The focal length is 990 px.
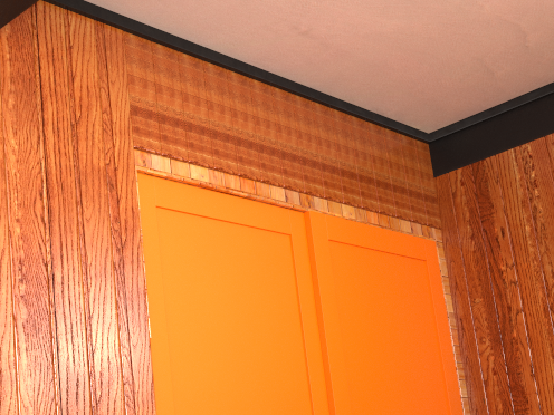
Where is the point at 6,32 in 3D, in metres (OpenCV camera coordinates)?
(-0.78, -0.50, 2.90)

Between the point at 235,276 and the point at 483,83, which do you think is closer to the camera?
the point at 235,276

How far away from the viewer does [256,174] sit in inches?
140

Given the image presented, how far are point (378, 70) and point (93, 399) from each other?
71.0 inches

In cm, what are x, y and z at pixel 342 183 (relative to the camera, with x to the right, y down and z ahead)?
(26, -9, 395)

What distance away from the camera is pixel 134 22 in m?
3.29

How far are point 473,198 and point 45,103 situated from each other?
2.12 m

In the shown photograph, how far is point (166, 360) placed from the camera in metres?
3.03

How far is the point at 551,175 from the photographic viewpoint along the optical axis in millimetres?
4127

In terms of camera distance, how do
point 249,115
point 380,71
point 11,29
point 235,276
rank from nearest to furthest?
point 11,29, point 235,276, point 249,115, point 380,71

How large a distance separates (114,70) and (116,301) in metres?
0.76

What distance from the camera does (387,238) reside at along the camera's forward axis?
4.10 meters

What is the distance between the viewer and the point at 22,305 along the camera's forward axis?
8.68ft

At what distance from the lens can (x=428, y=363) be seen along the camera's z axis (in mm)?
4078

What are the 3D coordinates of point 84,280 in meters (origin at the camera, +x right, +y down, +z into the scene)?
(-0.55, 0.21, 2.83)

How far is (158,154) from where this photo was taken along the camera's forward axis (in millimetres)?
3221

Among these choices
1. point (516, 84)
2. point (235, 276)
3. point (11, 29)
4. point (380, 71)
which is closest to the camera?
point (11, 29)

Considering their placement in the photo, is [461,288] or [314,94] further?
[461,288]

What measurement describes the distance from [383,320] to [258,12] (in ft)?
4.37

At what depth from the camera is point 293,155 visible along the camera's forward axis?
148 inches

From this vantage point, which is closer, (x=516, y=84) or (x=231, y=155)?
(x=231, y=155)

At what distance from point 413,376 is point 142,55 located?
66.3 inches

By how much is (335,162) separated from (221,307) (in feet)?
3.06
